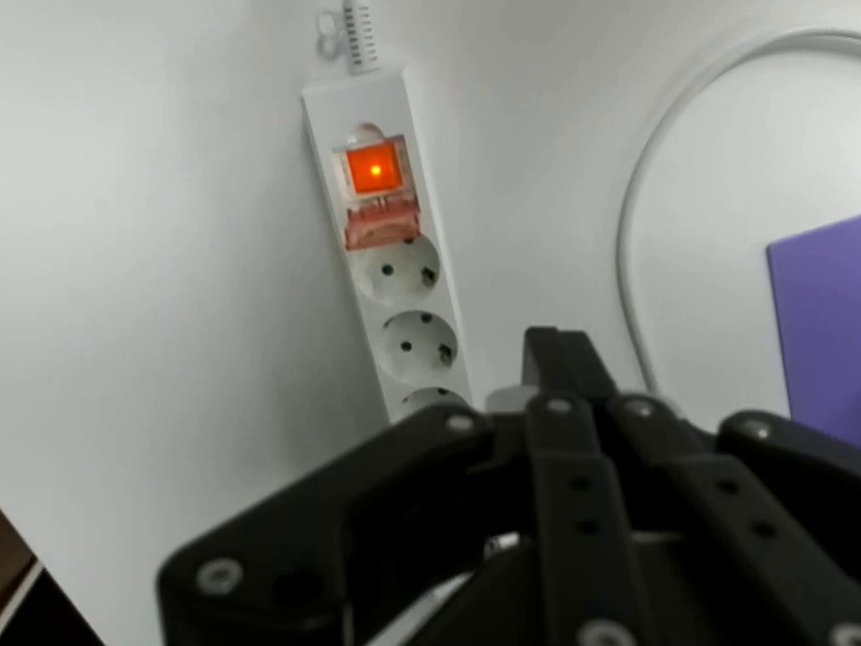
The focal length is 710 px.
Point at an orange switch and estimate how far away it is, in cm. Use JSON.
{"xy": [373, 160], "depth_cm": 31.5}
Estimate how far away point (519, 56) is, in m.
0.34
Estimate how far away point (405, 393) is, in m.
0.36
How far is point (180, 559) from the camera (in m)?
0.09
